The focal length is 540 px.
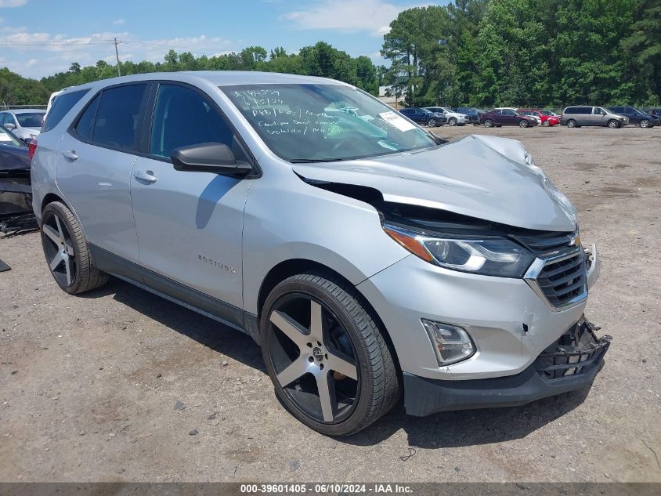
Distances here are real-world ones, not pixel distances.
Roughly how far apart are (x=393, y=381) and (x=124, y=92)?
3152 millimetres

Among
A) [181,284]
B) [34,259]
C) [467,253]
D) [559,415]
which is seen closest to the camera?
[467,253]

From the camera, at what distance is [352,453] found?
8.91ft

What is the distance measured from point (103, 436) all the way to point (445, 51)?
262 feet

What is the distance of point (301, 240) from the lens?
269 cm

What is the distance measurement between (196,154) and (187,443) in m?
1.55

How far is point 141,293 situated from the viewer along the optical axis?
501cm

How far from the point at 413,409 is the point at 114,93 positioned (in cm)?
347

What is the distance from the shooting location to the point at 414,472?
8.39ft

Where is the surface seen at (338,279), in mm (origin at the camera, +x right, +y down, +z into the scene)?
(41, 155, 2648)

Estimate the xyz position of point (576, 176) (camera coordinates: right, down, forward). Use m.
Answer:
(5.17, -1.50, 11.29)

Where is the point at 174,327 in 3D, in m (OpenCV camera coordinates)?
(-1.25, 0.63, 4.28)

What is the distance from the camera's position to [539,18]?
60.7 metres

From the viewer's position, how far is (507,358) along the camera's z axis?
7.90ft

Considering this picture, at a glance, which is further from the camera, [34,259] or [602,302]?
[34,259]

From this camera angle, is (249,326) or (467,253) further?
(249,326)

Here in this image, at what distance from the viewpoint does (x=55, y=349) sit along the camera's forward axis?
13.0 feet

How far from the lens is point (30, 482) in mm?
2601

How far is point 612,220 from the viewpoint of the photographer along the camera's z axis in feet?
23.4

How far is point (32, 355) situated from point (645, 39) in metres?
58.2

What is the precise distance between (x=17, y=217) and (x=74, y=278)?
11.1ft

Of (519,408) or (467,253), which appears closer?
(467,253)

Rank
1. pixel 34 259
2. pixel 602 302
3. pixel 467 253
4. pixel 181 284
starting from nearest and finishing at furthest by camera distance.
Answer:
pixel 467 253 → pixel 181 284 → pixel 602 302 → pixel 34 259
